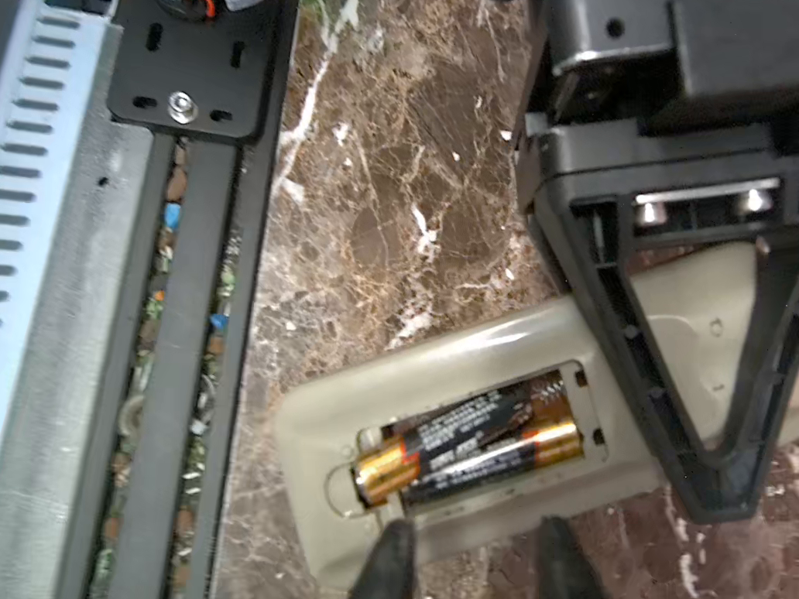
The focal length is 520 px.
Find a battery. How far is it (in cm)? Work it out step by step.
Position in the image: (546, 443)
Edge pixels: (406, 487), (579, 433)
Size in pixels = √((579 − 406)² + (487 − 433)²) = 181 px
Real size ≈ 4.3 cm
Depth = focal length × real size ÷ size in pixels = 520 × 4.3 ÷ 181 = 12.4 cm
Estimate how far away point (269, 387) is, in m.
0.255
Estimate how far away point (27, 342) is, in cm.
23.1
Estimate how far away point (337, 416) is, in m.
0.125
